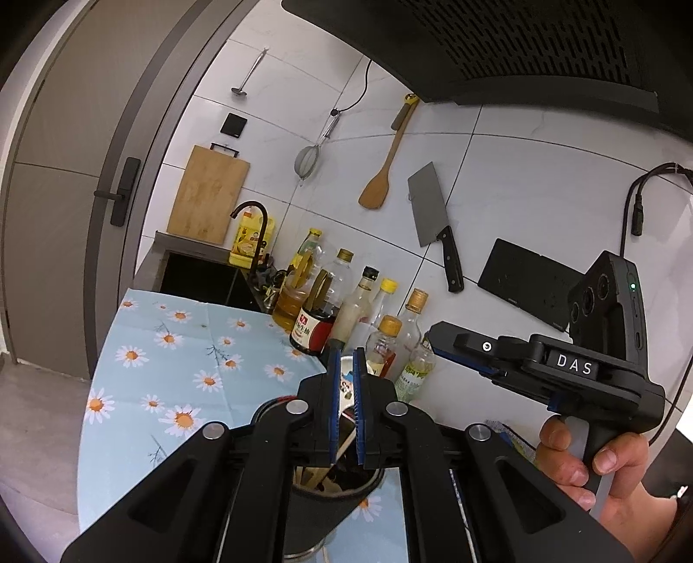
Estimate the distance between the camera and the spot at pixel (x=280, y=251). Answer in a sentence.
The spot at pixel (x=280, y=251) appears at a camera distance of 1089 millimetres.
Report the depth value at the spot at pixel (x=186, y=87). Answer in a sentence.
From the viewpoint of this photo, the spot at pixel (x=186, y=87) is 672 millimetres away.
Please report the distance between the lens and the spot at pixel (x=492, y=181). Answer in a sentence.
The camera is separated from the spot at pixel (x=492, y=181) by 411 millimetres.
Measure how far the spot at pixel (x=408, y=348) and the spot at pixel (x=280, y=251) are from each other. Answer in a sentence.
The vector from the spot at pixel (x=408, y=348) to the spot at pixel (x=280, y=251) has a length of 801 millimetres.
